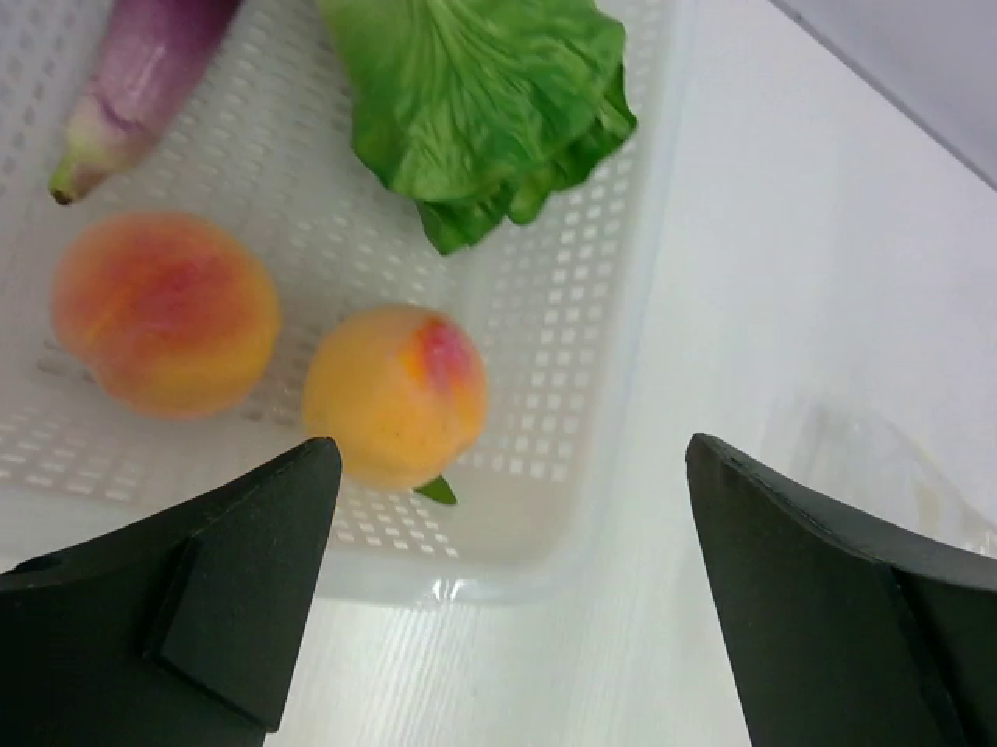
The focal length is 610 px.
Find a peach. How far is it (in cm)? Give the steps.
Pixel: (164, 304)
Endpoints: (98, 380), (236, 241)
Apparent size = √((236 - 98)² + (380 - 241)²) = 196 px
Physical size ≈ 6.9 cm
Distance from the camera = focal length · physical size / apparent size = 610 · 6.9 / 196 = 21.5 cm
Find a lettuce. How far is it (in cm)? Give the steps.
Pixel: (489, 101)
Endpoints: (353, 131), (623, 94)
Apparent size = √((623 - 353)² + (131 - 94)²) = 273 px
Physical size ≈ 11.4 cm
Distance from the camera = focal length · physical size / apparent size = 610 · 11.4 / 273 = 25.5 cm
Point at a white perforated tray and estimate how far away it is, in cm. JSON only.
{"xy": [257, 159], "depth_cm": 28.8}
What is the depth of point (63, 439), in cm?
21.5
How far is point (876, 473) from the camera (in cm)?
49.7
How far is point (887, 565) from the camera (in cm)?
7.2
